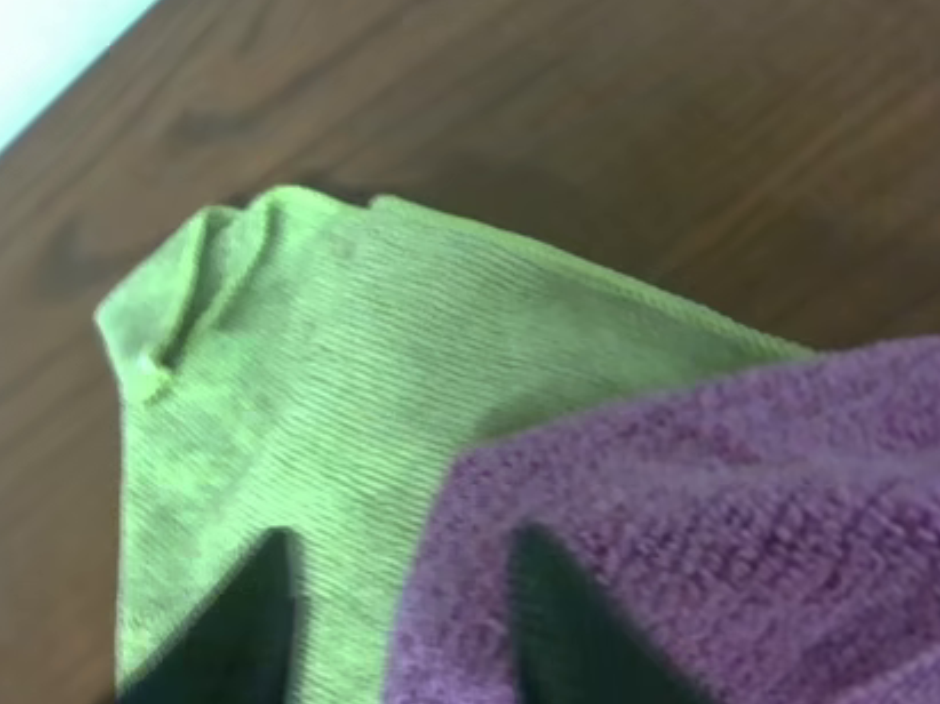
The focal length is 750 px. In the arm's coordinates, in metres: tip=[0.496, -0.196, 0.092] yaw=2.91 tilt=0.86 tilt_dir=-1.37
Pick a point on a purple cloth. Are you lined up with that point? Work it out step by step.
Purple cloth: pixel (815, 517)
Going straight down, the gripper lands at: (570, 572)
Gap right in the image ~ 0.050 m
Gap up in the image ~ 0.009 m
Image right, in the arm's axes = (cos(yaw), sin(yaw)) = (cos(2.91), sin(2.91)) = (-0.973, 0.230)
Image up, in the arm's axes = (-sin(yaw), cos(yaw)) = (-0.230, -0.973)
Move = gap right * image right + gap up * image up = 0.050 * (-0.973, 0.230) + 0.009 * (-0.230, -0.973) = (-0.051, 0.003) m
Target = tip + move = (0.496, -0.196) + (-0.051, 0.003) = (0.445, -0.193) m
Distance to move = sqrt((-0.051)**2 + 0.003**2) = 0.051 m
Lined up (within 0.02 m)? 0.051 >= 0.02, so no
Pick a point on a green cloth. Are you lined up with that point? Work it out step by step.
Green cloth: pixel (289, 357)
Going straight down, the gripper lands at: (570, 572)
Gap right in the image ~ -0.064 m
Gap up in the image ~ 0.053 m
Image right, in the arm's axes = (cos(yaw), sin(yaw)) = (cos(2.91), sin(2.91)) = (-0.973, 0.230)
Image up, in the arm's axes = (-sin(yaw), cos(yaw)) = (-0.230, -0.973)
Move = gap right * image right + gap up * image up = -0.064 * (-0.973, 0.230) + 0.053 * (-0.230, -0.973) = (0.050, -0.066) m
Target = tip + move = (0.496, -0.196) + (0.050, -0.066) = (0.546, -0.262) m
Distance to move = sqrt(0.050**2 + (-0.066)**2) = 0.083 m
Lined up (within 0.02 m)? 0.083 >= 0.02, so no
